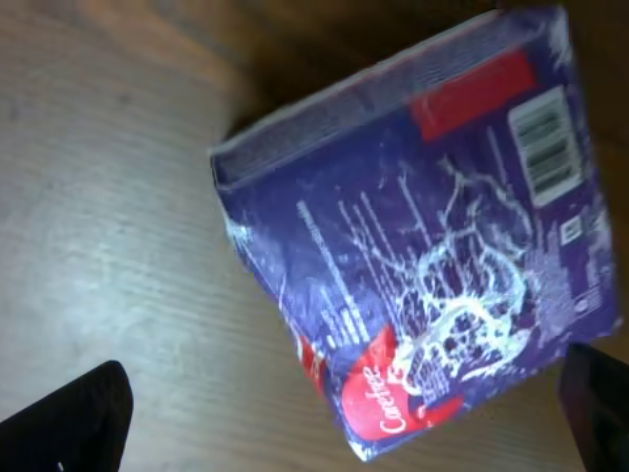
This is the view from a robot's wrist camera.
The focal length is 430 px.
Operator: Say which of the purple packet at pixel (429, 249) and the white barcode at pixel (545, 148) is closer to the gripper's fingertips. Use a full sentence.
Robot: Considering the purple packet at pixel (429, 249) and the white barcode at pixel (545, 148), the one nearest the gripper tips turns out to be the purple packet.
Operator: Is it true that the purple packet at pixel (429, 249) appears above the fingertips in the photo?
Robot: Yes.
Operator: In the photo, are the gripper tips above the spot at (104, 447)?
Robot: Yes.
